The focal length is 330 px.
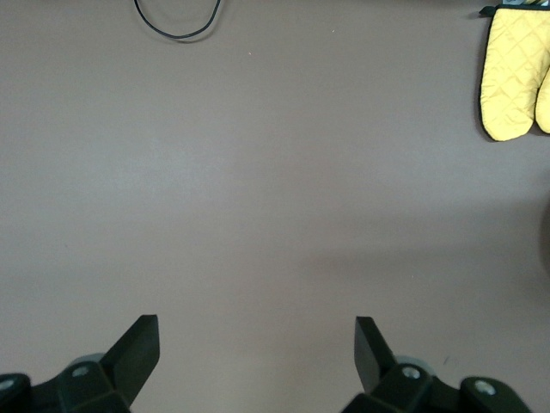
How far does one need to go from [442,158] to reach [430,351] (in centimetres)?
36.8

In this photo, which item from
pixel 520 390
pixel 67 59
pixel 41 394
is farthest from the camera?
pixel 520 390

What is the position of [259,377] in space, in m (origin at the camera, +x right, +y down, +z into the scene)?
(-0.036, 0.320, 0.636)

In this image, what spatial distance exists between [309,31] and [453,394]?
62.4 centimetres

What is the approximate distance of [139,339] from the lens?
0.130m

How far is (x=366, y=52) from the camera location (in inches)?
23.64

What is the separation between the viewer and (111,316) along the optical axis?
2.056 feet

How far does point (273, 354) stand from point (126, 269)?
0.320 meters

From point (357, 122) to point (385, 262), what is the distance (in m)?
0.265

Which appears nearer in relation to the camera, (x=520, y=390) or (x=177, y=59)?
(x=177, y=59)

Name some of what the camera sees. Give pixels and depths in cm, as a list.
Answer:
- mitts [514,74]: 59.2 cm

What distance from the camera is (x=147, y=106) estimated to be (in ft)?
1.977

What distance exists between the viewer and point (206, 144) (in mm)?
608

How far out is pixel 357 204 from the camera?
61.6cm

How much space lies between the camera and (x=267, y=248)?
620 millimetres

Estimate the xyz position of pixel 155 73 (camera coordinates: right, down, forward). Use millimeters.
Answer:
(-220, -247, 599)

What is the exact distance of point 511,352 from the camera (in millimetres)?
637
